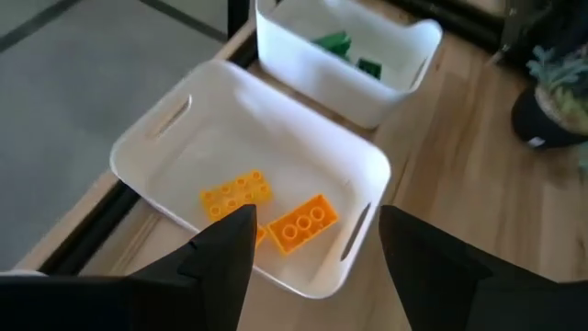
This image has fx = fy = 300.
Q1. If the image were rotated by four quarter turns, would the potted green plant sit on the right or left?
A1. right

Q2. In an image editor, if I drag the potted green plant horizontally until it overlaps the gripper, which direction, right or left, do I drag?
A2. left

